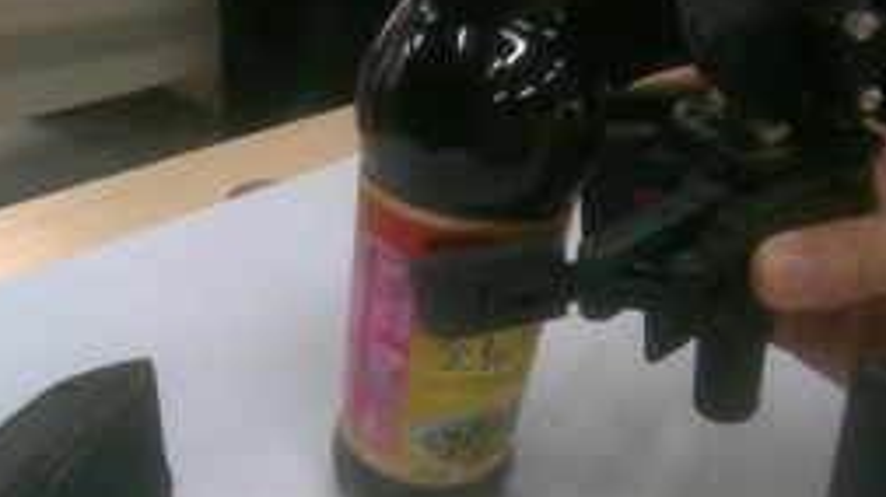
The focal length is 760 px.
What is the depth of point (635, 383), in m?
0.362
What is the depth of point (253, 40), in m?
1.629
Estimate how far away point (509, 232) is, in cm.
19.2
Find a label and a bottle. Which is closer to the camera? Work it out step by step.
Label: pixel (435, 386), depth ≈ 22.1 cm
Bottle: pixel (478, 85), depth ≈ 17.4 cm
Comparison: 17.4 < 22.1
Closer to the camera: bottle
